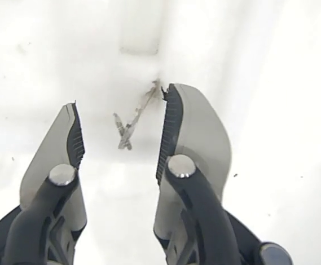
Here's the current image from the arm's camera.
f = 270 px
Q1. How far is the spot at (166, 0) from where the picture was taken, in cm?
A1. 14.1 centimeters

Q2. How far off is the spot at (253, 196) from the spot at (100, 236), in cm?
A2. 14.2 centimeters

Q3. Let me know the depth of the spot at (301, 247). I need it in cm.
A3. 29.5 centimeters

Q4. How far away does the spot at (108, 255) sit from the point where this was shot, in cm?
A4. 26.6 centimeters

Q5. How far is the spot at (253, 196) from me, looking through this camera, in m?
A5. 0.248 meters

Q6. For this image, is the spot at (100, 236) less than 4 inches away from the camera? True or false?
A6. False

